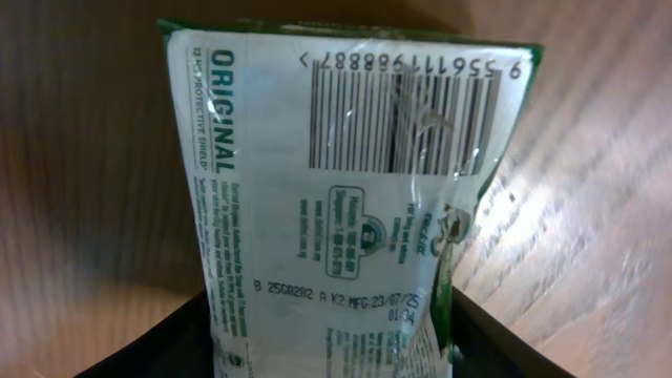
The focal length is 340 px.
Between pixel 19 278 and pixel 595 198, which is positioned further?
pixel 19 278

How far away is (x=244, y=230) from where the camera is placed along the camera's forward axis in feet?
0.20

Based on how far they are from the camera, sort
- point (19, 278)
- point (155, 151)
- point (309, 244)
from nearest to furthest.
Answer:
point (309, 244) < point (155, 151) < point (19, 278)

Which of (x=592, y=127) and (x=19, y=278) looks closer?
(x=592, y=127)

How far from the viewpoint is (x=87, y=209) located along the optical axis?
0.09m

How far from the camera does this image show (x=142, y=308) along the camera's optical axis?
106 millimetres

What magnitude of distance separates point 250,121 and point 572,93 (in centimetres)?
6.6

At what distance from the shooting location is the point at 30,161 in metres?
0.09

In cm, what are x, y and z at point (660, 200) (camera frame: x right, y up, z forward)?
(7.7, -0.3, 7.9)

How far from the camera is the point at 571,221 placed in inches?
3.25

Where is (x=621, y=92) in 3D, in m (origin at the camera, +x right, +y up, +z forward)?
(0.060, 0.020, 0.070)

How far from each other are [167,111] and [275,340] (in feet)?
0.19

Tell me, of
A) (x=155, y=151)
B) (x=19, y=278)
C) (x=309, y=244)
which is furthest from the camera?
(x=19, y=278)

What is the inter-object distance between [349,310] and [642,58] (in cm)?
7.7

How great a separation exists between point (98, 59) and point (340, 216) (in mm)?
65

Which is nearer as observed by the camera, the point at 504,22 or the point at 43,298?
the point at 504,22

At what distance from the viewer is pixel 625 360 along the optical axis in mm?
99

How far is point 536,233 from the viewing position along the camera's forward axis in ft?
0.28

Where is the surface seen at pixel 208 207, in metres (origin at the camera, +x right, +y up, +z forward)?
(-0.022, -0.004, 0.061)

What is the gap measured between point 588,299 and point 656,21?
0.07 m

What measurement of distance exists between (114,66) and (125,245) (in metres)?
0.05

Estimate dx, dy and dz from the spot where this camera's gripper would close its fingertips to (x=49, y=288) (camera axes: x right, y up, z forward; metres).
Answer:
(-0.088, 0.003, 0.011)

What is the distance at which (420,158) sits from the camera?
0.06 m

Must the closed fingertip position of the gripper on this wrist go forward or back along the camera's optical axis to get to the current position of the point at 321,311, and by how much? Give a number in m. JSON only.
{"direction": "back", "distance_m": 0.028}

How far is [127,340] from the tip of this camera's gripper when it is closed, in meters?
0.07

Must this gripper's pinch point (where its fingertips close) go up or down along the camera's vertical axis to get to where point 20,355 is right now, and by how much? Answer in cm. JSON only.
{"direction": "down", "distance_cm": 2.4}

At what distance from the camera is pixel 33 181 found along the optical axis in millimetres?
90
